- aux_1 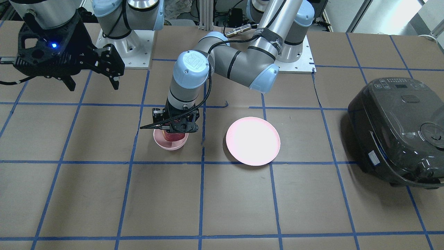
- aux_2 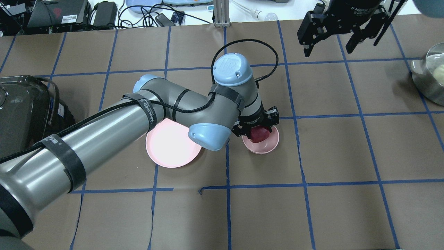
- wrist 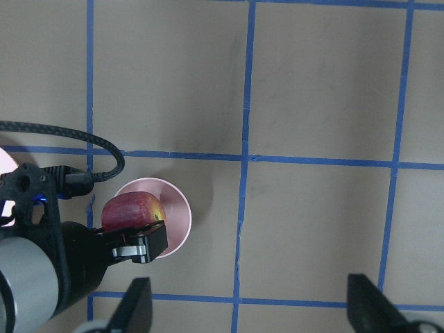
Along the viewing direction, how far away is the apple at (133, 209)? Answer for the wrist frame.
35.9 centimeters
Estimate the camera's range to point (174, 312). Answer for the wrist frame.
54.5 centimeters
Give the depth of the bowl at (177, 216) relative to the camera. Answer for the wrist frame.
51.4 centimeters
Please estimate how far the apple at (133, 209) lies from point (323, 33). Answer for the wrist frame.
36.9 centimeters
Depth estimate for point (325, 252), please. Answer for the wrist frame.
52.5 centimeters
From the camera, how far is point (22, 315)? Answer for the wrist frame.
21.3 centimeters
